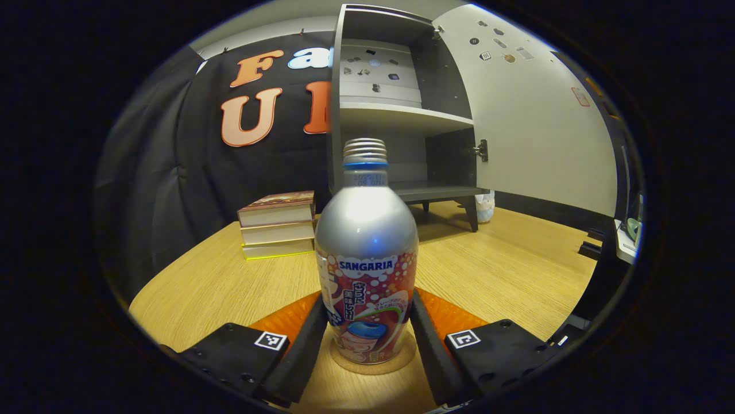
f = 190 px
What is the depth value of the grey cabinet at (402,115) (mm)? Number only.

343

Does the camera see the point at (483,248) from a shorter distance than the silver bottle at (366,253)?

No.

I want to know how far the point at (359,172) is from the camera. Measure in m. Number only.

0.101

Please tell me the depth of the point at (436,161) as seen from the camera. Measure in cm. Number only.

56.7

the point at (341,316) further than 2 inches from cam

Yes.

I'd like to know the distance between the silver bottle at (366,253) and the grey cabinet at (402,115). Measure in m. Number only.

0.369

